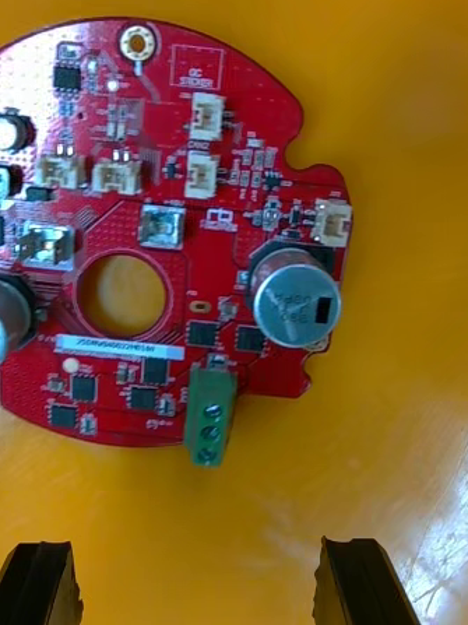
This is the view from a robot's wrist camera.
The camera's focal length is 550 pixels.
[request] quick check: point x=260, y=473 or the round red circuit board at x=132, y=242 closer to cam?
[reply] The round red circuit board at x=132, y=242.
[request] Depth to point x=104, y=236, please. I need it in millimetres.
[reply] 112 mm.
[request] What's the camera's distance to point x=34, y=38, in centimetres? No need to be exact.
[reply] 10 cm.
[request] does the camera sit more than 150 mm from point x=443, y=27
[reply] No.
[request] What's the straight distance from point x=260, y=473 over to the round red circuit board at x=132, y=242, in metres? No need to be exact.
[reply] 0.06 m.
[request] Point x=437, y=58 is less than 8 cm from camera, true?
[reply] No.
